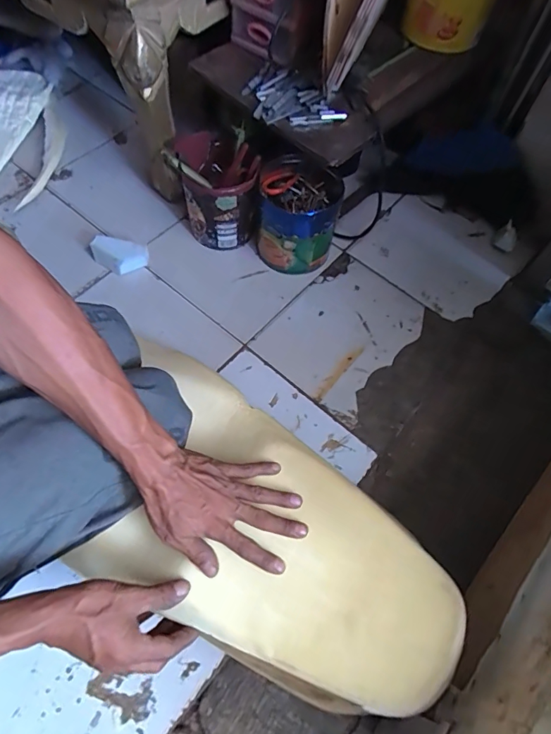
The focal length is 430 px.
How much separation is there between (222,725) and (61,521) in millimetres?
344

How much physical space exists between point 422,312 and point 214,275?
0.405 meters

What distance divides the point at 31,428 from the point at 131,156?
76.7 centimetres

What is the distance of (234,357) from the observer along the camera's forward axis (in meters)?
0.762

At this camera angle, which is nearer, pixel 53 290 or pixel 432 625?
pixel 53 290

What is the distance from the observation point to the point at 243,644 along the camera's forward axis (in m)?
0.443

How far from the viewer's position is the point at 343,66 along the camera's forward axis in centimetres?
62.2

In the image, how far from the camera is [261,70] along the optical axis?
2.333ft

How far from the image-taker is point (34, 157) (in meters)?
0.918

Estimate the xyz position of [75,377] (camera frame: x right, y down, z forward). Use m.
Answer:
(-0.171, 0.009, 0.372)

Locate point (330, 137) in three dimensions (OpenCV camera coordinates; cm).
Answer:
(8.7, -35.9, 67.9)

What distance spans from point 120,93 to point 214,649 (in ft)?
3.816

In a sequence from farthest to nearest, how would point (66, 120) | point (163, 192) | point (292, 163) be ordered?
point (66, 120), point (163, 192), point (292, 163)

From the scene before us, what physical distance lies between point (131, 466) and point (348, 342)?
0.470m

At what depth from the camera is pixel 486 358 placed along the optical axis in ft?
2.593

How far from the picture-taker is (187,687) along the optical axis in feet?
1.800

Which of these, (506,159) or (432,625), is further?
(506,159)

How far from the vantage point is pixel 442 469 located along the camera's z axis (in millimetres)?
683

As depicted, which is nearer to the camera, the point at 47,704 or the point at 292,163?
the point at 47,704

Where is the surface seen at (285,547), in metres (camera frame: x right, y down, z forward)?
(0.011, 0.202, 0.484)

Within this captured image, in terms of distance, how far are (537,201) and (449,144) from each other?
0.205 metres

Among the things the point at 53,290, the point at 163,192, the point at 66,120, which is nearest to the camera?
the point at 53,290

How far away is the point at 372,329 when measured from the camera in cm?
80.2
